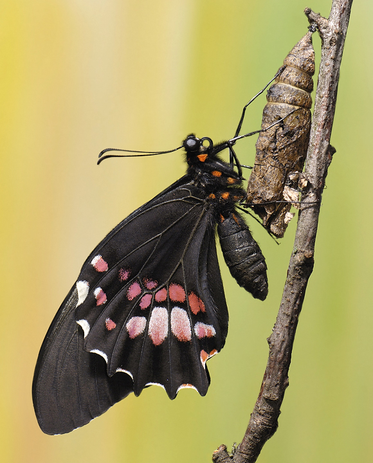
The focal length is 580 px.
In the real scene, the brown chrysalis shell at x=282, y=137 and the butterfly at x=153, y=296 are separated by 3.3cm, point to point.
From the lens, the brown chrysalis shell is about 8.6cm away.
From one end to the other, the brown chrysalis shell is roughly 2.9cm.
